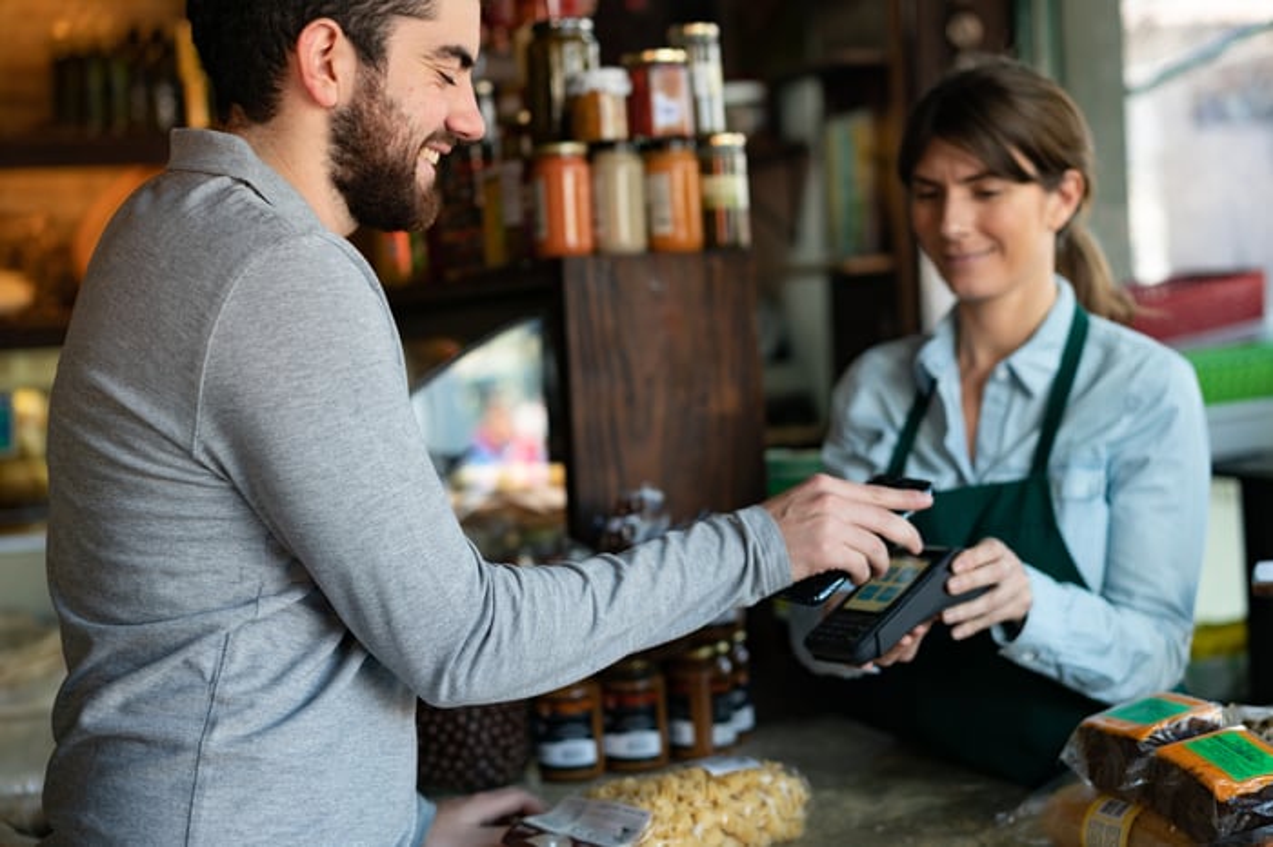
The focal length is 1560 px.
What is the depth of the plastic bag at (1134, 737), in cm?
155.4
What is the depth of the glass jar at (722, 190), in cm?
227.3
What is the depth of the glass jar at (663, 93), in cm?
223.8
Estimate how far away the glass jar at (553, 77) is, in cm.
229.3
